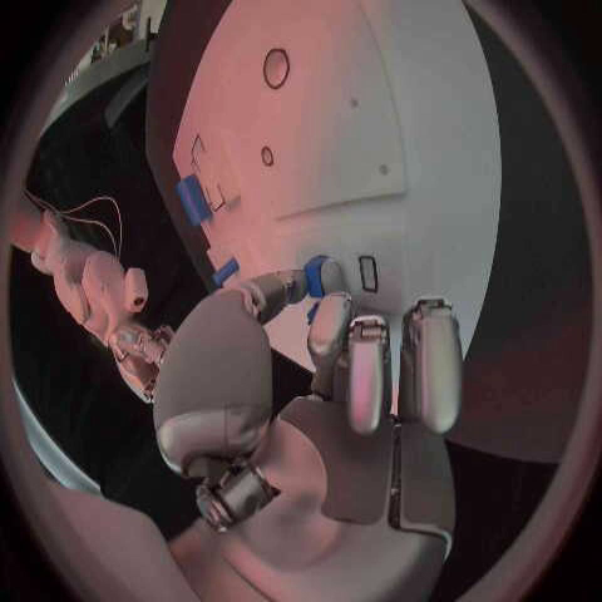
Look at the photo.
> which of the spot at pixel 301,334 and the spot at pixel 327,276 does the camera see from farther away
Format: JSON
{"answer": "spot at pixel 301,334"}
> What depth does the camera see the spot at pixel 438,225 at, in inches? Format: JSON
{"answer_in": 2.8}
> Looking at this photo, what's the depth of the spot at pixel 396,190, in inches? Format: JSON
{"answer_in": 2.9}
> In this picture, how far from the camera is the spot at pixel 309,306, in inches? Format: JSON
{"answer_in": 7.6}
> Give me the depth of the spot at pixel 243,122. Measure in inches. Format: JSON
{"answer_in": 4.2}
